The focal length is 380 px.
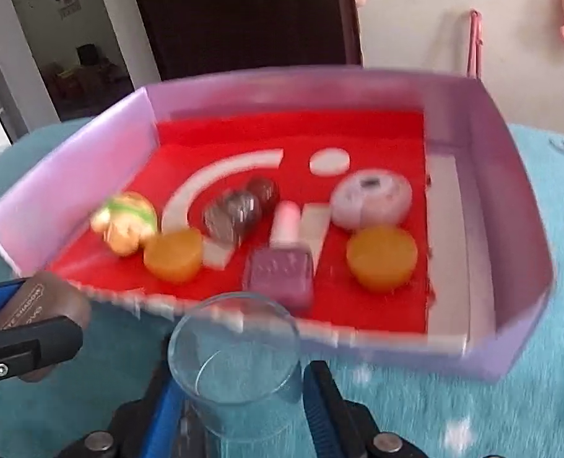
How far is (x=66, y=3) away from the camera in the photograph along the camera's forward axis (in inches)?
131.42

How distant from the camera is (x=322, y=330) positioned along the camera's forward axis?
0.449 ft

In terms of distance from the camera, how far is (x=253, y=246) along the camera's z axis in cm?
23.7

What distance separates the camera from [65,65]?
3919 millimetres

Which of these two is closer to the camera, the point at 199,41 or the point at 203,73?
the point at 199,41

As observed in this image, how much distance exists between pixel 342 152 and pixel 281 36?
790mm

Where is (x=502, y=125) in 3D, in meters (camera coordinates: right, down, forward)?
(0.131, -0.064, 0.192)

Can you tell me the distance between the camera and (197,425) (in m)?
0.131

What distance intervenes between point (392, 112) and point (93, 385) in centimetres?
28.8

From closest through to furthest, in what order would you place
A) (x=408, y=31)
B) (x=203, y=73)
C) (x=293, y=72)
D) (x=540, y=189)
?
(x=540, y=189)
(x=293, y=72)
(x=408, y=31)
(x=203, y=73)

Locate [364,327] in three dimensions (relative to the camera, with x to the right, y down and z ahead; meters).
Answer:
(0.041, 0.047, 0.177)

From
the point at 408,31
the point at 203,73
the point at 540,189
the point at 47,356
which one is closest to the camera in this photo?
the point at 47,356

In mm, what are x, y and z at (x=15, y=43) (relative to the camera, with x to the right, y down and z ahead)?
(-1540, -1198, 1675)

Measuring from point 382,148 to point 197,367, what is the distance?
24.9 cm

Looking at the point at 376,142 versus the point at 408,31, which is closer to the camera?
the point at 376,142

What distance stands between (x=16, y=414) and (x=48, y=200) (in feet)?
0.540

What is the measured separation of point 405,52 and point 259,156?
1.018 m

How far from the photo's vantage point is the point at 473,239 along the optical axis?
0.216m

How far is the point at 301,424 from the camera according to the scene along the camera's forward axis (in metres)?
0.146

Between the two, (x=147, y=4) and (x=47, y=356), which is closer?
(x=47, y=356)

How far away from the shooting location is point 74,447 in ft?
0.210

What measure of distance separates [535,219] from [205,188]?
0.780 ft

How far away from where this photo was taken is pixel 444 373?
0.147 meters
